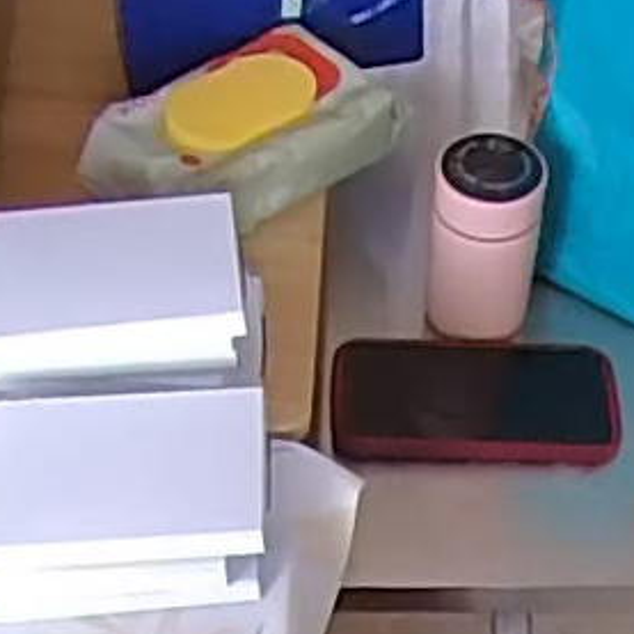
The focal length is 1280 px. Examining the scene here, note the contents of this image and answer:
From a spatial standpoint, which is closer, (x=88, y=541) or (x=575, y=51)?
(x=88, y=541)

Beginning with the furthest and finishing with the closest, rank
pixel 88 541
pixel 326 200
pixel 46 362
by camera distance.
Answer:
1. pixel 326 200
2. pixel 46 362
3. pixel 88 541

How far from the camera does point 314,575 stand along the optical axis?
2.215ft

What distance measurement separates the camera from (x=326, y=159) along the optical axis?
0.808 meters

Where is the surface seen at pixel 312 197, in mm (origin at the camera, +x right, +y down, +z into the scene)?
(-2, -75, 822)

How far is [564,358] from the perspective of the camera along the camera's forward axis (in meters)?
0.811

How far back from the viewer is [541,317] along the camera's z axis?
0.856 m

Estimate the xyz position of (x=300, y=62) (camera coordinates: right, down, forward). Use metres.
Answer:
(-0.010, -0.164, 0.842)

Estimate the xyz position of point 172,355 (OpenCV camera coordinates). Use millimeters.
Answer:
(-74, 20, 671)

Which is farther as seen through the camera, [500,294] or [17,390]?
[500,294]

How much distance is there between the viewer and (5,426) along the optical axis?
645 millimetres

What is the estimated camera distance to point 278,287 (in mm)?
791

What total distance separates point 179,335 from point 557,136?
0.278 meters

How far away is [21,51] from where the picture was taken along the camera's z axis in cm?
92.7

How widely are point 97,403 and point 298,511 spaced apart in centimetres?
11.9

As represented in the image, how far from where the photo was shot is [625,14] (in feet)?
2.286

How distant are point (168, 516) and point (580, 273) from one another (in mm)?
349

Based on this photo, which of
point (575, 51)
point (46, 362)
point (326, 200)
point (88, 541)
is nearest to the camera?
point (88, 541)

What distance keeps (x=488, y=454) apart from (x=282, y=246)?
18.3 centimetres

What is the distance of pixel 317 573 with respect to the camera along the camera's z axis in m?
0.676

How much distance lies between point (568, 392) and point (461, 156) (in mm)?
181

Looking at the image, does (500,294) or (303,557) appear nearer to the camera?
(303,557)

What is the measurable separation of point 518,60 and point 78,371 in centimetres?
50.4
